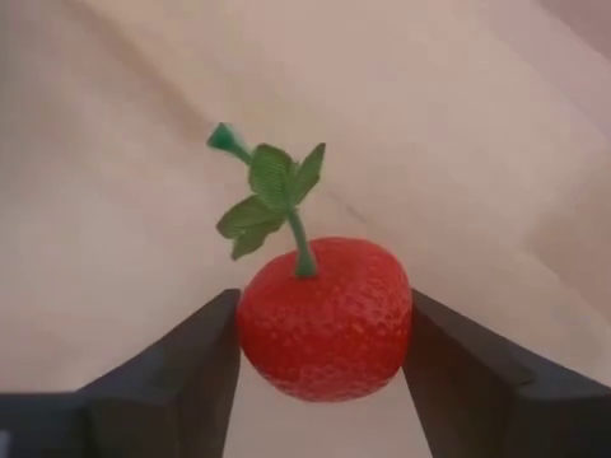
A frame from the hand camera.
larger camera distance the red strawberry located at (322, 316) or the spot at pixel (231, 182) ... spot at pixel (231, 182)
larger camera distance the spot at pixel (443, 325) or the spot at pixel (281, 423) ... spot at pixel (281, 423)
line length the red strawberry located at (322, 316) to the spot at pixel (139, 162) (millimeters) ... 101
est. distance the spot at pixel (141, 255) to the spot at pixel (231, 182) (millimeters) ... 42
the spot at pixel (462, 195) distance to camera (millimeters) ... 146
measured depth of the spot at pixel (141, 255) (millimeters) ... 147
the spot at pixel (139, 162) range from camera (millimeters) ... 148
